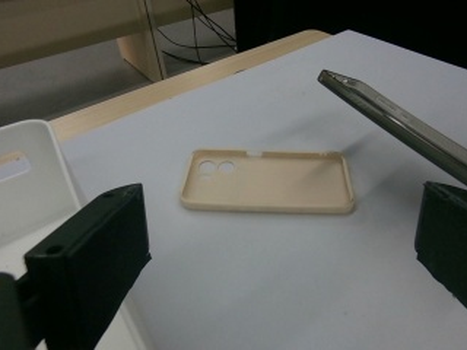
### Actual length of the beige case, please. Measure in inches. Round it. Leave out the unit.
7

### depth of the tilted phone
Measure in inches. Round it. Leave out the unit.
9

